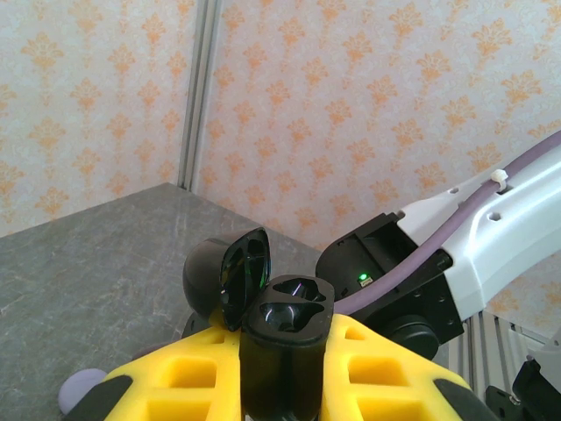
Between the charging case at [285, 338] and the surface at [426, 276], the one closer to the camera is the charging case at [285, 338].
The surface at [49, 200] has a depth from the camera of 24.0 inches.
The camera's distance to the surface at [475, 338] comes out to 23.8 inches.
